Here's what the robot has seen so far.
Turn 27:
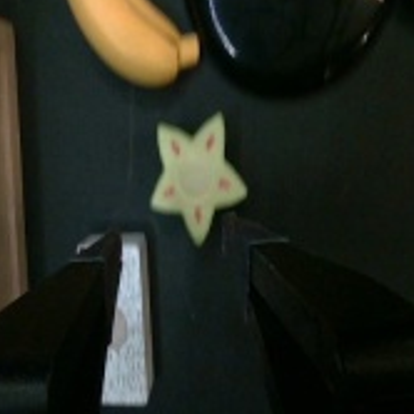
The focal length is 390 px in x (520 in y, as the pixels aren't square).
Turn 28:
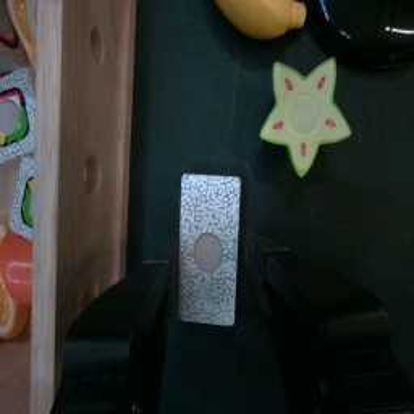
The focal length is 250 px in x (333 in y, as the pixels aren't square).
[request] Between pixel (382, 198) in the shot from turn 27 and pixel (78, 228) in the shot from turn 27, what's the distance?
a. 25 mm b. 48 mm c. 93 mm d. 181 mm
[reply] d. 181 mm
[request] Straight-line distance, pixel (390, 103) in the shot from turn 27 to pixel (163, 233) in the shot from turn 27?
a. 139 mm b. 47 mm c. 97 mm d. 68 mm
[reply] a. 139 mm
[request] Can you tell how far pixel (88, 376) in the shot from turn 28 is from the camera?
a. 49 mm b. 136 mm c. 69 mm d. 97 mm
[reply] c. 69 mm
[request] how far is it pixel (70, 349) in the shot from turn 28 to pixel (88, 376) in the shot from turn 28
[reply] 7 mm
